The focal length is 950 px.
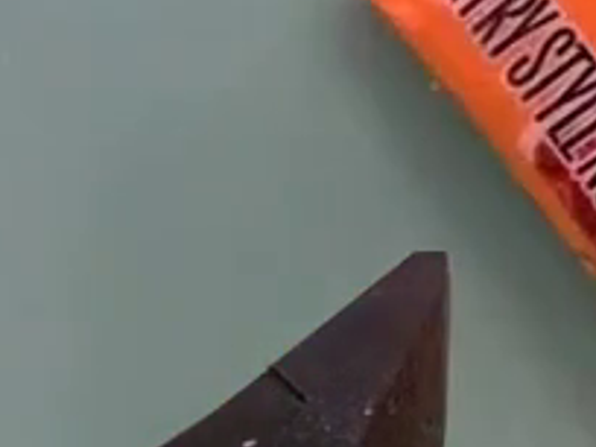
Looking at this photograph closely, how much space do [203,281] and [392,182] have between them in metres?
0.037

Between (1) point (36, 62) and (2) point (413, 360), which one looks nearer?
(2) point (413, 360)

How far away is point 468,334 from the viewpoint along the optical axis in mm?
170

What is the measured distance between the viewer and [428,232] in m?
0.171

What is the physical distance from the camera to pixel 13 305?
181 millimetres

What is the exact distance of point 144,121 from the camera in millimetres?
178

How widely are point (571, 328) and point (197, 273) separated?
0.067 metres

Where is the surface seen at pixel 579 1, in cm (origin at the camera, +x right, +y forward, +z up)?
(4.3, 14.0, 3.4)

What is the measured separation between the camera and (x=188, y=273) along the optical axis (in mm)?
177

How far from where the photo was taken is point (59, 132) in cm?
18.0

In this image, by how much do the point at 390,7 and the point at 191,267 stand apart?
0.189 ft

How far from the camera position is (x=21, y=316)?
181mm

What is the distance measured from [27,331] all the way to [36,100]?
40mm

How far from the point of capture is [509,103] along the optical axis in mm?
150

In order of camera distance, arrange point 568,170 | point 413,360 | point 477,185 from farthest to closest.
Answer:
point 477,185 → point 568,170 → point 413,360

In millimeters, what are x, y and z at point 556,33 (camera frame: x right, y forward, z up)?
(40, 143, 29)

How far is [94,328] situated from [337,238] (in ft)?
0.147

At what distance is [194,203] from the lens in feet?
0.580

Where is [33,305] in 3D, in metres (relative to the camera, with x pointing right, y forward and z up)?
(-0.044, 0.181, -0.014)

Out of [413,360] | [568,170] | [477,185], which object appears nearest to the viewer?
[413,360]

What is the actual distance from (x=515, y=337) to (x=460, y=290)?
0.51 inches

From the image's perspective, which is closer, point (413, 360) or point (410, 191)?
point (413, 360)

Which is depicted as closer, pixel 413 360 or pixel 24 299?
pixel 413 360
